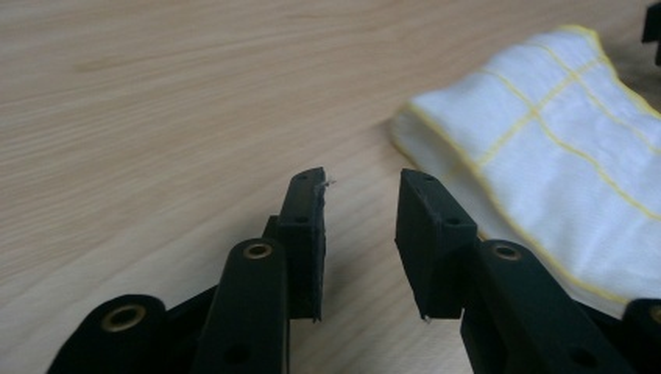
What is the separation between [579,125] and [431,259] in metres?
0.13

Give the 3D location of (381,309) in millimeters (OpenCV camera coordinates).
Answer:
(18, 43, 119)

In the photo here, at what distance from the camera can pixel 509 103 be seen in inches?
5.69

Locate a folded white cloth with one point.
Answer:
(563, 148)

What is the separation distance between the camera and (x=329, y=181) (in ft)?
0.48

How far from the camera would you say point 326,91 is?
0.18 m

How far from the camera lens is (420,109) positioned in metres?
0.14

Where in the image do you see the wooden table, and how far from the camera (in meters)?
(158, 117), 0.151 meters

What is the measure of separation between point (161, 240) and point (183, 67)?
3.74 inches

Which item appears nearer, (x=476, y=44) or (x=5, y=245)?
(x=5, y=245)

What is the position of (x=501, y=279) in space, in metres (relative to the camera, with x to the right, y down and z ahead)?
(0.031, 0.017, 0.062)

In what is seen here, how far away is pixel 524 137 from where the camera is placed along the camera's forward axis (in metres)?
0.14

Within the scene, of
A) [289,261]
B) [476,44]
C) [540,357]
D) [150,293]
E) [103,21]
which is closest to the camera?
[540,357]

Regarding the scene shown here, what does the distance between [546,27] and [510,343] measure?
28.1 cm

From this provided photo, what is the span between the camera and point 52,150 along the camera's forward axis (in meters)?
0.13

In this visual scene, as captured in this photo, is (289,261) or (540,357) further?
(289,261)

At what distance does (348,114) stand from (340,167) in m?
0.03

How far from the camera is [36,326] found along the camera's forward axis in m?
0.10

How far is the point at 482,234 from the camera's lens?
0.14m
